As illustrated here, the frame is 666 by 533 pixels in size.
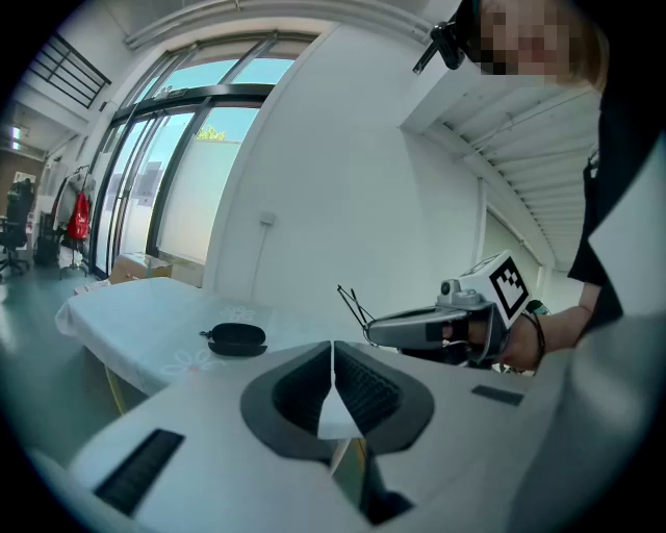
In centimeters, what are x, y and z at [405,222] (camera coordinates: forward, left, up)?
(114.5, -55.9, 33.9)

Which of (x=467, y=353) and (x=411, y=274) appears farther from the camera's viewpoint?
(x=411, y=274)

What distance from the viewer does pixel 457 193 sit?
4.008 feet

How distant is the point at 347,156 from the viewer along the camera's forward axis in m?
1.041

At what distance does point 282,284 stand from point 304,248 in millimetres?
293

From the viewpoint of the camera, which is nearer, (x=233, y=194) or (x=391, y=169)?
(x=233, y=194)

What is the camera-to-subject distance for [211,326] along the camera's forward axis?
0.456 meters

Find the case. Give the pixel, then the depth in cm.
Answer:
(236,337), 43.2 cm

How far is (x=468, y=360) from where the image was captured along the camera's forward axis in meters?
0.126

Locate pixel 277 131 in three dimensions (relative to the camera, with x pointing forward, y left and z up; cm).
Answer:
(95.1, 43.2, 102.7)

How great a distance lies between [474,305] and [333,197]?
3.504 ft

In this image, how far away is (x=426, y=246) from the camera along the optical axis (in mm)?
1191

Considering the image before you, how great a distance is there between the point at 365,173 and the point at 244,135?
4.297ft

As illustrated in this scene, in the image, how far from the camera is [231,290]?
3.280 ft

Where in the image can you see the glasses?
(357,305)

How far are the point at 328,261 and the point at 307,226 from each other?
281 mm

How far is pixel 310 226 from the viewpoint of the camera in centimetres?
104.5

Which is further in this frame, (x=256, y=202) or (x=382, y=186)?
(x=382, y=186)

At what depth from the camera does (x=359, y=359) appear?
0.253 feet
